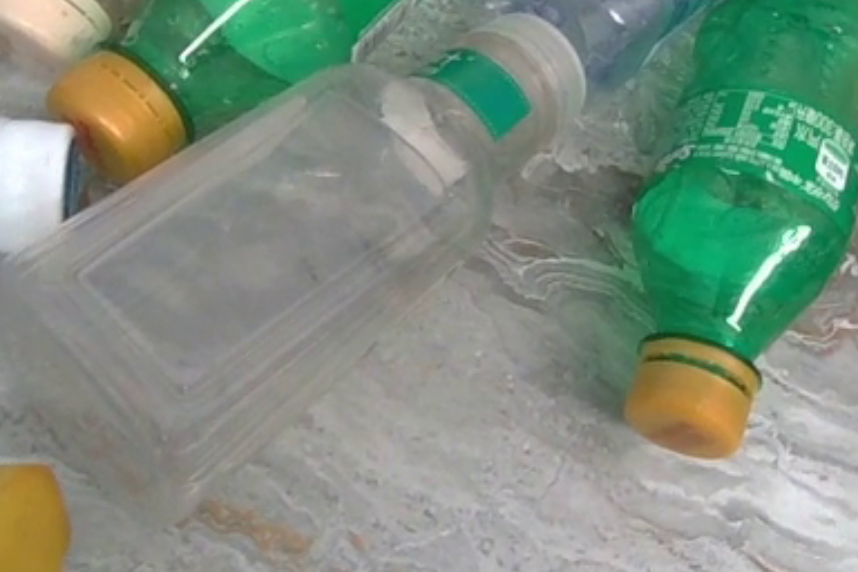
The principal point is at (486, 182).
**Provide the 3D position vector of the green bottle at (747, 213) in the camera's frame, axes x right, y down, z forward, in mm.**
68, 8, 228

